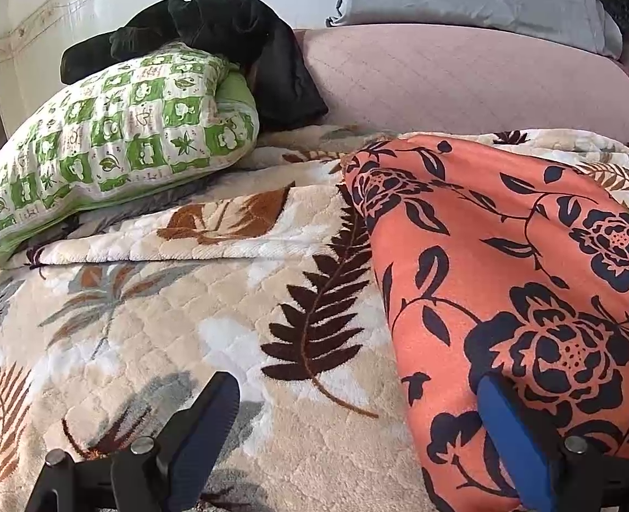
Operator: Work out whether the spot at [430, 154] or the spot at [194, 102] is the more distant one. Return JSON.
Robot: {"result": "spot at [194, 102]"}
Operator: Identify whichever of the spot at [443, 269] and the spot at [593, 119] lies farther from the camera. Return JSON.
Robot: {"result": "spot at [593, 119]"}
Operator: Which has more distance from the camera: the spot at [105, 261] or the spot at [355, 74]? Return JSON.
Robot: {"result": "spot at [355, 74]"}
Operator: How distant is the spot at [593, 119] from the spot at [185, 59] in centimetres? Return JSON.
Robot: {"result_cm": 64.2}
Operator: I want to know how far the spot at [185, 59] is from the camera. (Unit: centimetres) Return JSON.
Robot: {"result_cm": 37.9}
